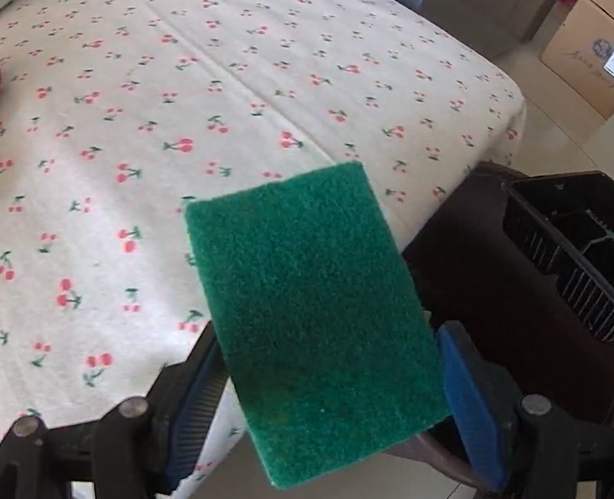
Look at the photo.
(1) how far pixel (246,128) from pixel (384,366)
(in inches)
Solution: 6.9 inches.
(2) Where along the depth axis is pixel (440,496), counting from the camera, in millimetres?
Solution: 430 millimetres.
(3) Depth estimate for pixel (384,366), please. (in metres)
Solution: 0.104 metres.
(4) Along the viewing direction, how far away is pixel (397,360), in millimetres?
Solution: 105 millimetres.
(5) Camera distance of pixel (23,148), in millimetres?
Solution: 201 millimetres.
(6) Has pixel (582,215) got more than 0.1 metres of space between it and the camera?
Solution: Yep.
